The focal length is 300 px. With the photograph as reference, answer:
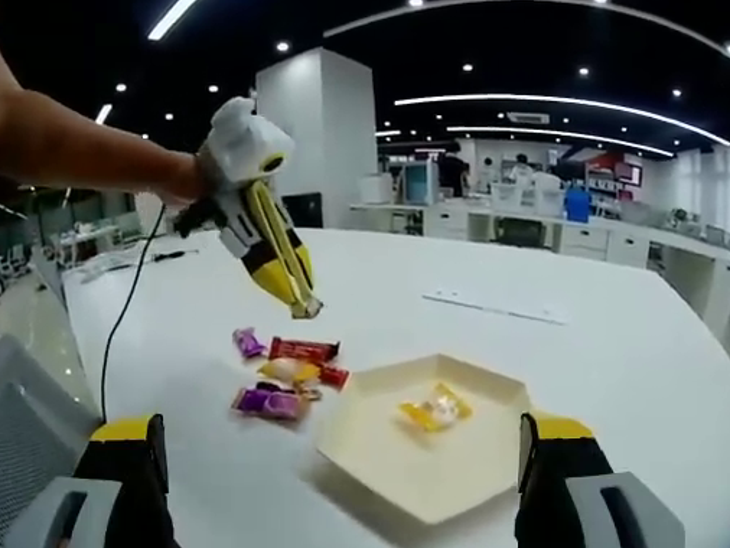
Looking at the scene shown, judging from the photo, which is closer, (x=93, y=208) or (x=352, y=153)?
(x=352, y=153)

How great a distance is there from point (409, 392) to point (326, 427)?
119mm

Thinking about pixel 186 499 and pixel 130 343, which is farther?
pixel 130 343

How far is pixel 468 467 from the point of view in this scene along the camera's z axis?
0.714 feet

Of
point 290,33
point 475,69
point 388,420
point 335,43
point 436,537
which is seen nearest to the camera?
point 436,537

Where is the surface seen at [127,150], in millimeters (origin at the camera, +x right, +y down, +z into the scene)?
(-238, -130, 221)

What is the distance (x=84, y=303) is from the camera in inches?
24.06

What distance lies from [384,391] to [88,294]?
3.216 ft

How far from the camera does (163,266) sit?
38.26 inches

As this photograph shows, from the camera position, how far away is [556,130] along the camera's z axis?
196.96 inches

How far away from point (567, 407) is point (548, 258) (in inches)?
30.40

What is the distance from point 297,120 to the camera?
2911 mm

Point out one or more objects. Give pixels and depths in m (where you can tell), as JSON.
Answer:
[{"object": "white round table", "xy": [638, 349]}, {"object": "loose wrapped sweets", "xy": [282, 374], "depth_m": 0.352}]

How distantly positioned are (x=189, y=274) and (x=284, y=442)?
0.763m

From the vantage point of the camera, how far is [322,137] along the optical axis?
282.5 centimetres

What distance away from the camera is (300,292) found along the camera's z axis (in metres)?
0.314

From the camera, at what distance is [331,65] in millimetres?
2752

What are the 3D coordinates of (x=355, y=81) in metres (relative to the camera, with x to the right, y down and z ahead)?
(-0.073, -2.300, 3.113)
